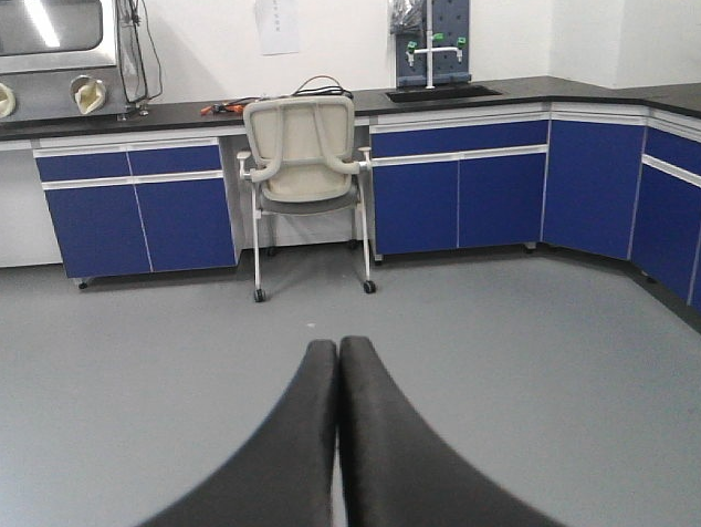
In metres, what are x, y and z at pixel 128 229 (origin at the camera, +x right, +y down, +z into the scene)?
(-0.986, -0.150, 2.417)

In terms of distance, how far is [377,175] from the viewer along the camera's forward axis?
2.400 meters

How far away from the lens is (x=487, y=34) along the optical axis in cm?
285.3

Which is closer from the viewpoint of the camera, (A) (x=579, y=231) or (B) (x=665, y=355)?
(B) (x=665, y=355)

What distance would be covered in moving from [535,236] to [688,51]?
99.2 centimetres

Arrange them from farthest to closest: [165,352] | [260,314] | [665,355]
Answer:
[260,314], [165,352], [665,355]

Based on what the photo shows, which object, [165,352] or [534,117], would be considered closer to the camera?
[165,352]

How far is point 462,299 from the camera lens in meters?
2.262

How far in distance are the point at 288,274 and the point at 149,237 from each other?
0.643m

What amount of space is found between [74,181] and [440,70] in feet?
6.108

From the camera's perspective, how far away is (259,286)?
2344mm

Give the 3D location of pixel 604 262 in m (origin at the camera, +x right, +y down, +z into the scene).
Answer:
(1.120, -0.004, 2.462)

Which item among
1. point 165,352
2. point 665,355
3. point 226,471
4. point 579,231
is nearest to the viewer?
point 226,471

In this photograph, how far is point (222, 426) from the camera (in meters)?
1.631

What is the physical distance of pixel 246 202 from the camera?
2601 mm

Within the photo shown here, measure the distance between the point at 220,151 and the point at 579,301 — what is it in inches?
62.20

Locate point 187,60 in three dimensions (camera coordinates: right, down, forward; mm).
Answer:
(-841, -1047, 2773)

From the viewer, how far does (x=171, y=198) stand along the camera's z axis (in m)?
2.371

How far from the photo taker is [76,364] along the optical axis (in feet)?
6.511

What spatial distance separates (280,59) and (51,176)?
1249 millimetres

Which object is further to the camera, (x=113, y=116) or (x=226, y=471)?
(x=113, y=116)

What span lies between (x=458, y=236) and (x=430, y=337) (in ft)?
2.282

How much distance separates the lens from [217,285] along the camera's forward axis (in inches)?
99.52
